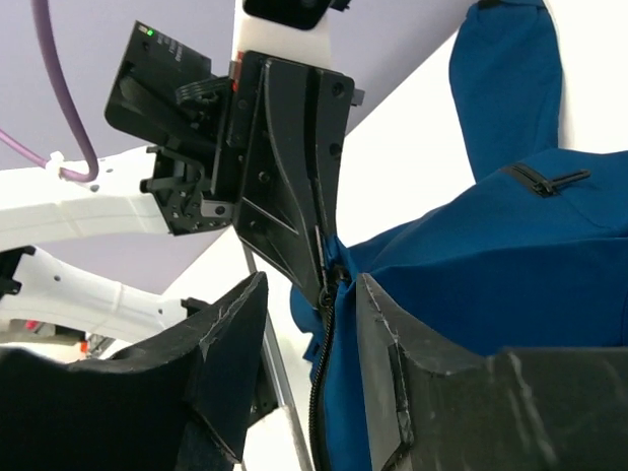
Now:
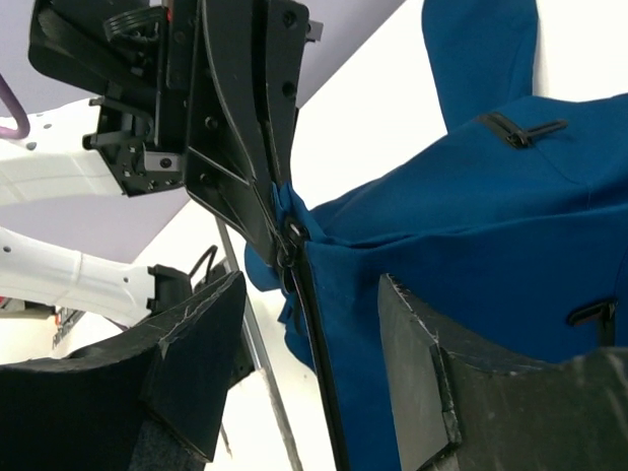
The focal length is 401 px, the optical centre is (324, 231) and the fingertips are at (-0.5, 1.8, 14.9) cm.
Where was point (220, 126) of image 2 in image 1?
[272, 180]
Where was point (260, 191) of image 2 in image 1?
[310, 240]
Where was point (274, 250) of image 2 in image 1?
[316, 293]
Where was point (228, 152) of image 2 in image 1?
[279, 204]
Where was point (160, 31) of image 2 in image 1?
[224, 97]
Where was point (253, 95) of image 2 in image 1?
[304, 155]
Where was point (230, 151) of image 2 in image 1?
[281, 203]
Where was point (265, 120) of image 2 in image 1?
[314, 177]
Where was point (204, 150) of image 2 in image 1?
[256, 201]
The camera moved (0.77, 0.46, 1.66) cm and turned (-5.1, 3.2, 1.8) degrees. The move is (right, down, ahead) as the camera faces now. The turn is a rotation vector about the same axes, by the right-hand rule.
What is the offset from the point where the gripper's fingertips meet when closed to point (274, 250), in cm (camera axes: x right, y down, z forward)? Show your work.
Same point in image 1: (316, 293)
Lens distortion: small
Corrected for the turn = (316, 293) rotated by (5.1, -3.2, -1.8) degrees = (295, 258)
Parallax in x = 295 - 274 = 21 px
Pixels from centre = 295 - 324 = -29 px
Depth = (focal length * move right - pixels from centre * move ahead) / parallax = (401 * 0.77 - (-29) * 1.66) / 21 = (308.77 - (-48.14)) / 21 = 356.91 / 21 = 17.0 cm
Right of the camera = (x - centre x) * depth / focal length = (274 - 324) * 17.0 / 401 = -2.1 cm
Down from the camera = (y - centre y) * depth / focal length = (250 - 231) * 17.0 / 401 = 0.8 cm
From the fingertips = (right, down, depth) - fingertips = (-2.1, 0.8, 17.0) - (-0.5, 1.8, 14.9) = (-1.6, -1.0, 2.1) cm
If I closed now, would that point be between the fingertips? no
